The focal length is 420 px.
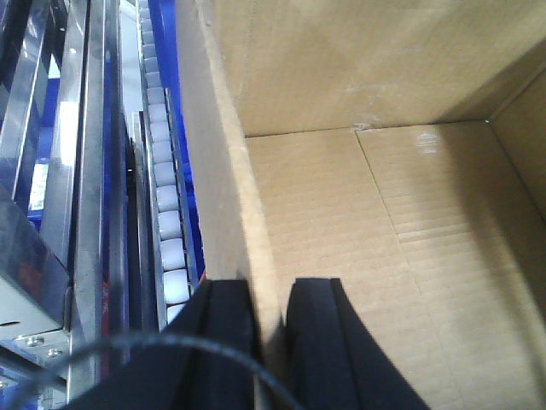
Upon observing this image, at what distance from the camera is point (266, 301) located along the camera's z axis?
0.307 feet

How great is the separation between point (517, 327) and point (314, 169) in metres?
0.197

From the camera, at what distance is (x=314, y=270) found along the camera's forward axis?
0.306 m

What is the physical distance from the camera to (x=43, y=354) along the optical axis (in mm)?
353

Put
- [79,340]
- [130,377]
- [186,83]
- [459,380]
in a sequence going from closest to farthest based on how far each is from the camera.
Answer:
[130,377] < [186,83] < [459,380] < [79,340]

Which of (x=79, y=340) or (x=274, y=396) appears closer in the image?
(x=274, y=396)

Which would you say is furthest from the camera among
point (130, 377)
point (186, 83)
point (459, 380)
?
point (459, 380)

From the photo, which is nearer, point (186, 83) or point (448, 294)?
point (186, 83)

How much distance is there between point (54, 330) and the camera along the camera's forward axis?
0.335m

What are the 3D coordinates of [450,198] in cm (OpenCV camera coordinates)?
(16.0, 1.1, 36.0)

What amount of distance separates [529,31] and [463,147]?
0.370ft

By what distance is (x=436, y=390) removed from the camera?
29.0cm

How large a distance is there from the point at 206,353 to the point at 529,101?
0.401 metres

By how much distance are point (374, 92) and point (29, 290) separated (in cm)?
29.5

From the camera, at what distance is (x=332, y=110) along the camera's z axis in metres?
0.355

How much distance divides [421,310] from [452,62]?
0.628ft

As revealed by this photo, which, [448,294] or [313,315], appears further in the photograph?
[448,294]

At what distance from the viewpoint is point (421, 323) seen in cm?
30.3

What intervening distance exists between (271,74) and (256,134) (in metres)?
0.076

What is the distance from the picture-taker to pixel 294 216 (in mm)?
329

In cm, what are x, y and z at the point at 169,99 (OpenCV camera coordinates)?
(-13.4, -12.4, 60.3)

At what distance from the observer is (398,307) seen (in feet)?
0.998

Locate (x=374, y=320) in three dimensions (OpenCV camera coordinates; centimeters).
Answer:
(7.9, 9.6, 30.0)
